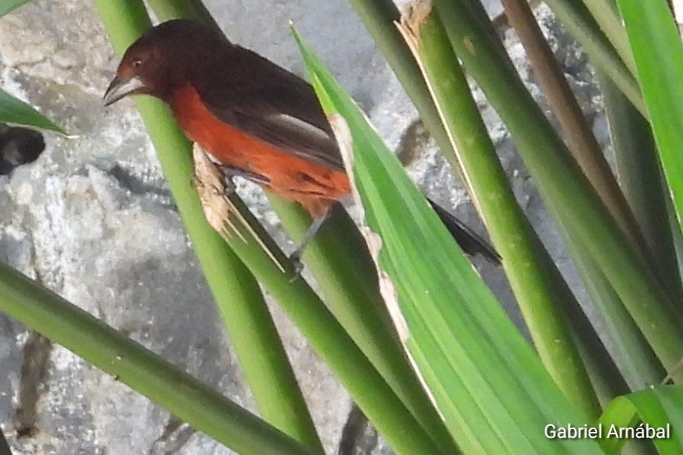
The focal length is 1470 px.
Seen from the camera, the bamboo-like stalk seen at x=501, y=205 lies at a depth of 58.5 cm.
